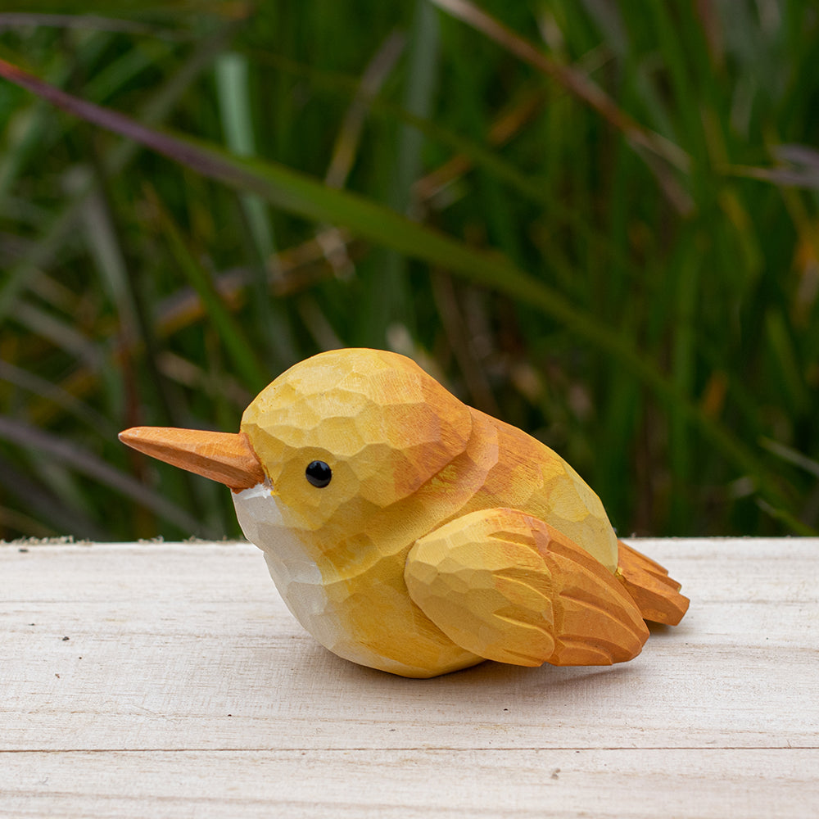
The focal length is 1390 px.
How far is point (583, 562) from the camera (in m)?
0.25
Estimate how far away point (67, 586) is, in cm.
29.8
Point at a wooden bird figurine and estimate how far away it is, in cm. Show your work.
Pixel: (423, 525)
Edges: (128, 431), (672, 623)
Size in the image = √((672 − 128)² + (623 − 431)²) = 577 px
True size ≈ 10.2 cm
Distance from the camera = focal length × true size / size in the image = 1390 × 10.2 / 577 = 24.6 cm
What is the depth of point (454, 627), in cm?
24.3
